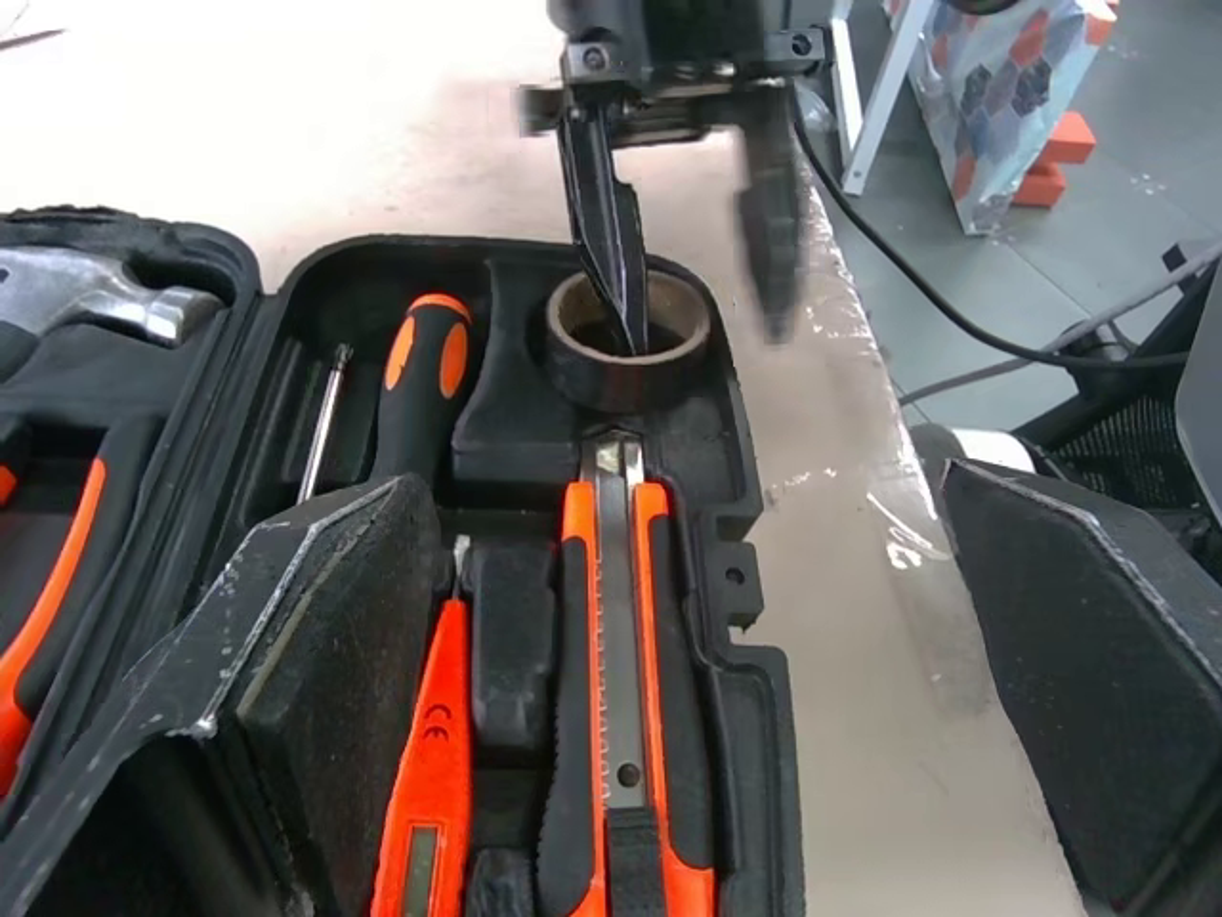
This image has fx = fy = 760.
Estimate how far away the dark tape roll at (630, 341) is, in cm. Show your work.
Real size ~ 4.6 cm
Edges: (547, 344), (710, 340)
Size in pixels = sqrt((710 - 547)**2 + (344 - 340)**2) = 163 px
Depth = focal length * real size / size in pixels = 760 * 4.6 / 163 = 21.4 cm
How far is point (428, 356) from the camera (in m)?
0.22
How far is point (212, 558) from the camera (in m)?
0.18
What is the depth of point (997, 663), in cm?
8.8
